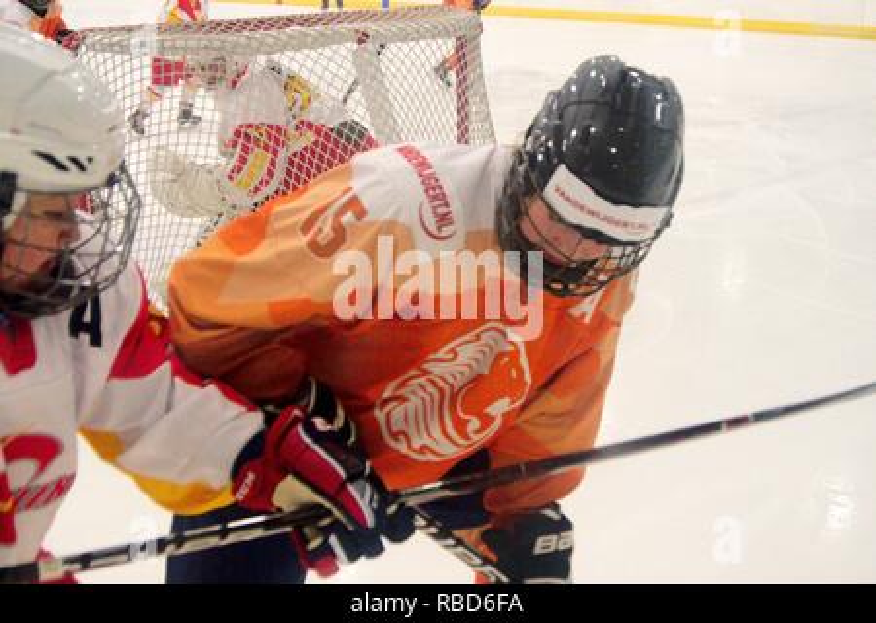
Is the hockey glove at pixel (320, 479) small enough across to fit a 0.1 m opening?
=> No
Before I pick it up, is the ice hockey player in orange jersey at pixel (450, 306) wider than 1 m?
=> No
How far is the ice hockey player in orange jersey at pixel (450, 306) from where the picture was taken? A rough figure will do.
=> 2.3 m
